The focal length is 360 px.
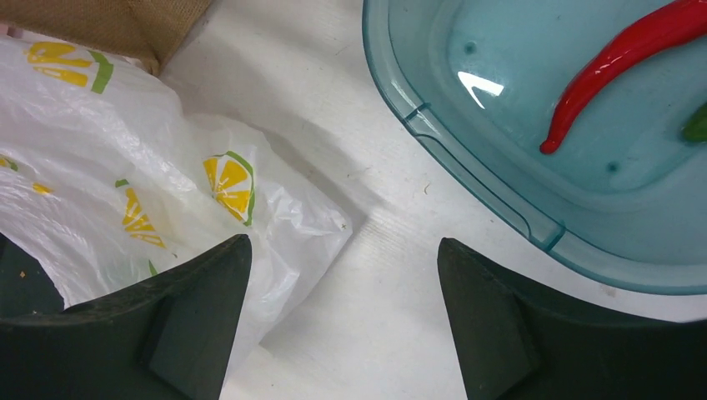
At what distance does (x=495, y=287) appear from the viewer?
0.09 meters

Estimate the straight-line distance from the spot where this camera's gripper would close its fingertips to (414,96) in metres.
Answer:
0.10

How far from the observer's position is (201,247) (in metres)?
0.26

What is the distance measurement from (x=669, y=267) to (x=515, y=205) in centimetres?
7.6

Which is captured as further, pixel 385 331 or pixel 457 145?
pixel 385 331

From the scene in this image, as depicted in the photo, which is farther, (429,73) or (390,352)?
(390,352)

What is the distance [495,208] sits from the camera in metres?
0.20

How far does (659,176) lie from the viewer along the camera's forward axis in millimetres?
236

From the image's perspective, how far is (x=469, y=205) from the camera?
0.915ft

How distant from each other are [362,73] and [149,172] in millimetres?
174

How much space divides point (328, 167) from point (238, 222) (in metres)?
0.10

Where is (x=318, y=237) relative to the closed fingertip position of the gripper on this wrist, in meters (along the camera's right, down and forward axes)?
(-0.021, 0.010, 0.119)

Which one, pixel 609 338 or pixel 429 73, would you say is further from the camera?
pixel 429 73

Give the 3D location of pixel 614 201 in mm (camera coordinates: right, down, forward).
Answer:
(181, 1, 247)

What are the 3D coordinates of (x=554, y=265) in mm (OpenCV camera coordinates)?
(150, 49, 265)

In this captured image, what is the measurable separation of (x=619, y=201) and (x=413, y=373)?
0.687 feet

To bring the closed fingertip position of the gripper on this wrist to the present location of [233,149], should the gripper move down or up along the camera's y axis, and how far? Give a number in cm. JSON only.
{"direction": "up", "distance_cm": 5.4}

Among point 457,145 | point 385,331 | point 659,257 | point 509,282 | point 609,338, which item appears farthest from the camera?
point 385,331

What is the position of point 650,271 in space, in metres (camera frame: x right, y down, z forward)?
(0.148, 0.036, 0.177)

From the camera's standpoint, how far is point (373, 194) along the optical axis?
302mm

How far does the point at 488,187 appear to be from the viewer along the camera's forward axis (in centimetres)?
19.3

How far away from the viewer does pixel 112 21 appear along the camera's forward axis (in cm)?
29.4

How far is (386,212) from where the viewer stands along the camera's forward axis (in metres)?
0.30

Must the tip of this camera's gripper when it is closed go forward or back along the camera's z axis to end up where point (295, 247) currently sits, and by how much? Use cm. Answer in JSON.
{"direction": "forward", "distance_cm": 11.1}

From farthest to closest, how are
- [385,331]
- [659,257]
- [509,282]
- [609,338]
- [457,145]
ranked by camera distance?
1. [385,331]
2. [659,257]
3. [457,145]
4. [509,282]
5. [609,338]

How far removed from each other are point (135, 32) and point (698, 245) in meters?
0.46

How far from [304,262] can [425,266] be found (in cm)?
9.9
